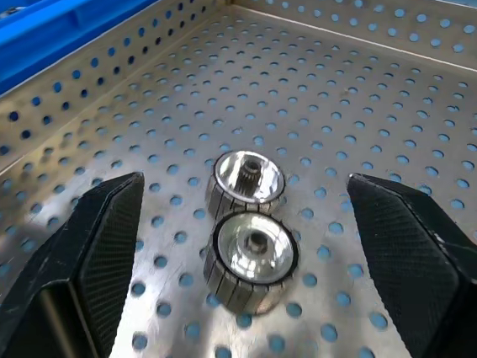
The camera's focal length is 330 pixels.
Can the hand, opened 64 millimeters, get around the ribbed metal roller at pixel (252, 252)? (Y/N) Y
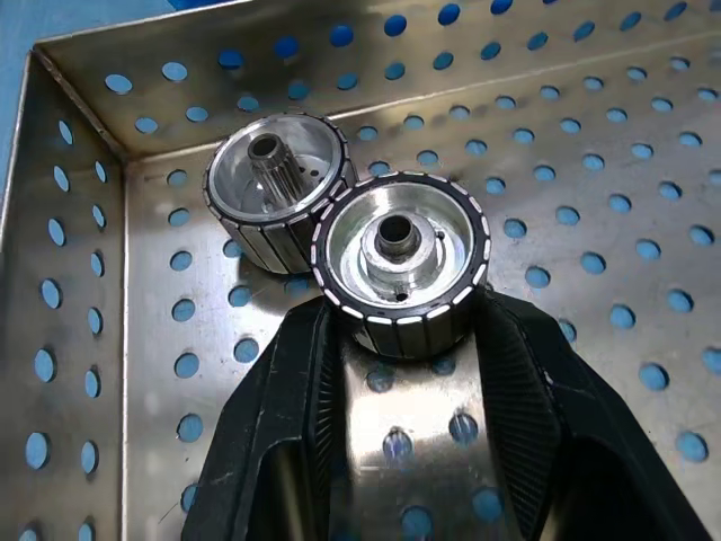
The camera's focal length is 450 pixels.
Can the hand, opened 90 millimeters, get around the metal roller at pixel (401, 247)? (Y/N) Y
